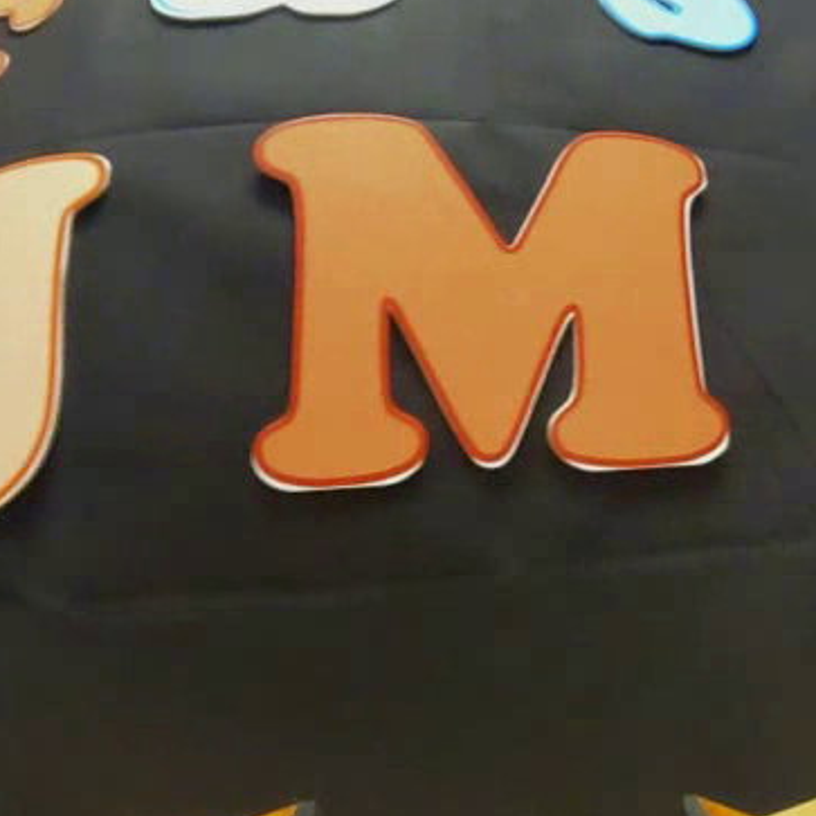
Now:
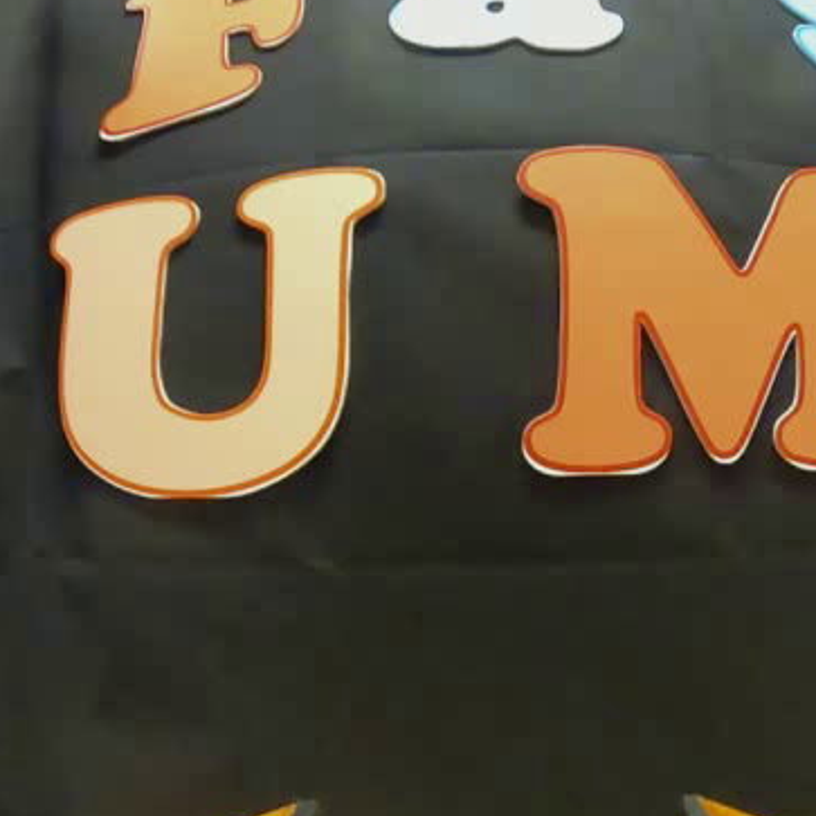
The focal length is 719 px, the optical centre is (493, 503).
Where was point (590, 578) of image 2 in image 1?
[340, 603]
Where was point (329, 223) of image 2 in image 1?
[46, 216]
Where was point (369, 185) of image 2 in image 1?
[92, 171]
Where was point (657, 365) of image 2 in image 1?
[408, 358]
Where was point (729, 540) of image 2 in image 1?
[504, 554]
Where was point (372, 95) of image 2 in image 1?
[116, 74]
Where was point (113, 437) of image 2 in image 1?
out of view
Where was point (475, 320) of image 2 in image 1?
[201, 316]
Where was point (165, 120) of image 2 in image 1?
out of view
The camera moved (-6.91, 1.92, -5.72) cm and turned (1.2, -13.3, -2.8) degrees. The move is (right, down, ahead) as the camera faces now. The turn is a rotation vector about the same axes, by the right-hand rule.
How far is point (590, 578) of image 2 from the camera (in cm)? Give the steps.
Match in image 1: (340, 603)
Lens distortion: too large to triangulate
Estimated depth ≈ 54.0 cm
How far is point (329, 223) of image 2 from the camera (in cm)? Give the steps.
Match in image 1: (46, 216)
Lens distortion: too large to triangulate
Estimated depth ≈ 53.5 cm
